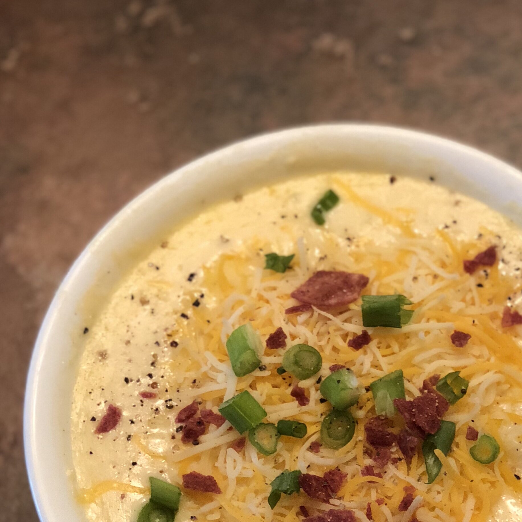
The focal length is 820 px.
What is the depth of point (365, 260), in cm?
18.0
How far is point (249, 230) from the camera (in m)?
0.188
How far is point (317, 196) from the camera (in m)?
0.191
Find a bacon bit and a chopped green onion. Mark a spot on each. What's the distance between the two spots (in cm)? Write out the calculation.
Bacon bit: at (331, 288), depth ≈ 17.2 cm
Chopped green onion: at (437, 443), depth ≈ 15.7 cm
Difference in the image plane ≈ 3.5 cm
Depth difference = 17.2 - 15.7 = 1.5 cm
Straight-line distance = sqrt(difference in the image plane^2 + depth difference^2) = sqrt(3.5^2 + 1.5^2) = 3.8 cm
